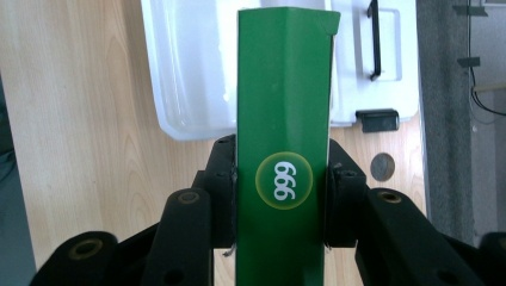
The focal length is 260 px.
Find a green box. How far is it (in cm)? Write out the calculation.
Location: (285, 33)
Edge pixels: (238, 146), (327, 147)
Span in the image = √((327 - 238)² + (147 - 146)²) = 89 px
Actual span ≈ 2.8 cm
Depth = focal length · actual span / span in the image = 260 · 2.8 / 89 = 8.2 cm
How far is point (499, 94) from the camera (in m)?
1.447
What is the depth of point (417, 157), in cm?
45.4
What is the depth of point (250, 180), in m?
0.082
